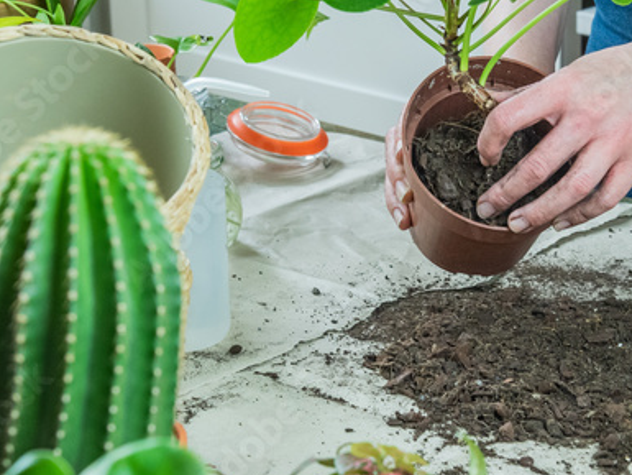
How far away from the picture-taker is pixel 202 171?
791 millimetres

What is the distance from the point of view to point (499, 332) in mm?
1013

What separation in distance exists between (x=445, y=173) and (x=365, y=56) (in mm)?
1572

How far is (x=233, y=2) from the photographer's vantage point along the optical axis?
95cm

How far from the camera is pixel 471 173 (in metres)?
0.97

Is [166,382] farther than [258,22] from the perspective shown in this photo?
No

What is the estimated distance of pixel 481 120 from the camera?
989mm

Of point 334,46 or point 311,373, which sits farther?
point 334,46

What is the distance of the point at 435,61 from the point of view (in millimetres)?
2400

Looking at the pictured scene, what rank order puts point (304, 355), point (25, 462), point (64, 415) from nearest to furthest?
point (25, 462), point (64, 415), point (304, 355)

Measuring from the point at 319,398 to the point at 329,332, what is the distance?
100mm

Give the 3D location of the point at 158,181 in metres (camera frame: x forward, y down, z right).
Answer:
(0.85, -0.03, -0.09)

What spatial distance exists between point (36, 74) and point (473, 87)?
30 centimetres

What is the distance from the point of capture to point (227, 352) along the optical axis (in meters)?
1.01

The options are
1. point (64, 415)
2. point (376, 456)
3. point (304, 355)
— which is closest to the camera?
point (64, 415)

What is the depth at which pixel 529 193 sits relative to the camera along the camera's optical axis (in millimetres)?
951

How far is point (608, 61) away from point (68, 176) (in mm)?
560

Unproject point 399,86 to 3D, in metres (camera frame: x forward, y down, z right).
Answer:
(2.48, -0.26, 0.14)

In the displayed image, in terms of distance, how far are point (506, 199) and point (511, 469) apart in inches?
6.8

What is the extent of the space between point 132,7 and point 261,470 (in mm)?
2119

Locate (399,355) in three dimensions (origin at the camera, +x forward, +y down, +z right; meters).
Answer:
(0.98, 0.08, 0.06)

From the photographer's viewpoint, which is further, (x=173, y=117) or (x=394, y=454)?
(x=173, y=117)

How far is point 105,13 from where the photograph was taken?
302 centimetres
